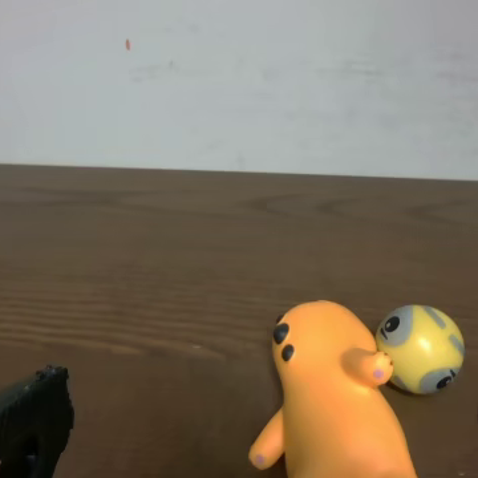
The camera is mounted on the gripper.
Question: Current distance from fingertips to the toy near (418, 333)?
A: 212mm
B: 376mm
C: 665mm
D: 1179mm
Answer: A

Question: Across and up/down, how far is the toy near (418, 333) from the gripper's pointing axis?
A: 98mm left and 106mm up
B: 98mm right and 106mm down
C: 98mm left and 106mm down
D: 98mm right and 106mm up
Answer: B

